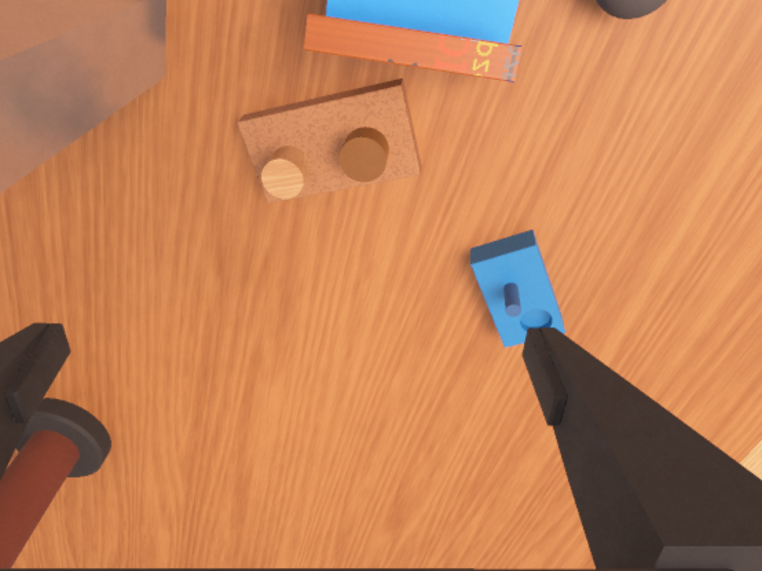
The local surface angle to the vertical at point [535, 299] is 90°.
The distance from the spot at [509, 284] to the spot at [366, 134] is 14 centimetres.
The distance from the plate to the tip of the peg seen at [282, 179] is 2 centimetres.
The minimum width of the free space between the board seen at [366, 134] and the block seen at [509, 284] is 7 centimetres.
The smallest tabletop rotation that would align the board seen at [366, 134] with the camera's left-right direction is 14°.
